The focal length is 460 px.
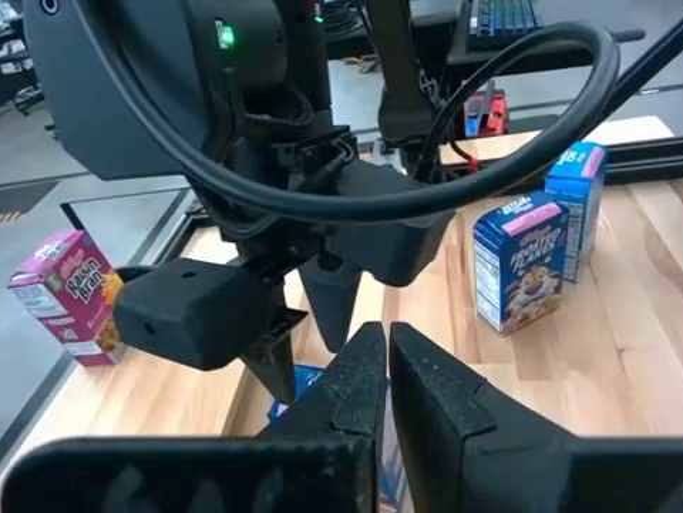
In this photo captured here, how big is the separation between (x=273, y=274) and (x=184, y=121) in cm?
9.4

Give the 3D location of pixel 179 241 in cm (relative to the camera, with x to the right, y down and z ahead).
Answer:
(-24.2, -2.2, 69.2)

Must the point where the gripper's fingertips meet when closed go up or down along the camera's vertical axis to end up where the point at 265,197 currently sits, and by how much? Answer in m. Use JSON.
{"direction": "up", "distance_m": 0.036}

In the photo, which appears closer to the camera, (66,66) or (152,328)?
(66,66)

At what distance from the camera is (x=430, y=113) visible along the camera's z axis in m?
0.570

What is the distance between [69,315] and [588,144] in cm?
52.1

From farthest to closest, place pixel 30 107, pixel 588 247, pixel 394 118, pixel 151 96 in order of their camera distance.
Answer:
pixel 30 107
pixel 394 118
pixel 588 247
pixel 151 96

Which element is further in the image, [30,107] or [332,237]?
[30,107]

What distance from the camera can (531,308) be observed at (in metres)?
0.439

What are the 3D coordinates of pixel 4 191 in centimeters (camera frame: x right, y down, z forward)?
(-251.7, -48.5, 343.4)

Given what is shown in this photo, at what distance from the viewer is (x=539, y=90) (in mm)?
2802

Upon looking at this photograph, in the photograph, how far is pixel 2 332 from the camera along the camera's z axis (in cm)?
208.9

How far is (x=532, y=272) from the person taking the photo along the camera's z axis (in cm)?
41.3

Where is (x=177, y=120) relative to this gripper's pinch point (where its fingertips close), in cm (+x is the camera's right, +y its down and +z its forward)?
(-5.8, -5.9, 2.4)

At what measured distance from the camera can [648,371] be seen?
386 millimetres

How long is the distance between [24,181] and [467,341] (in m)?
4.019

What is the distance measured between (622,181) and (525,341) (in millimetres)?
298

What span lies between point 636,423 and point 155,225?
8.396 ft

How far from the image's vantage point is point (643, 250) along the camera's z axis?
0.494m

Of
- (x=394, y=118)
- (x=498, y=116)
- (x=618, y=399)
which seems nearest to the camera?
(x=618, y=399)

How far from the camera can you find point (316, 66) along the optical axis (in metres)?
0.204

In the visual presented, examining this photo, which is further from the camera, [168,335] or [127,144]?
[168,335]

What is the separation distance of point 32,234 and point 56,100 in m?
3.213

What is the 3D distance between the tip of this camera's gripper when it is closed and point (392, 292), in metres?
0.423

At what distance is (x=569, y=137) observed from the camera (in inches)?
4.55

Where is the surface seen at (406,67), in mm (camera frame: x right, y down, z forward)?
(76, -222, 542)

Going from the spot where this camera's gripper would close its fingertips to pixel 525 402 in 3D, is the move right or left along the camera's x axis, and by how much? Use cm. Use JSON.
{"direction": "right", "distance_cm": 14.6}
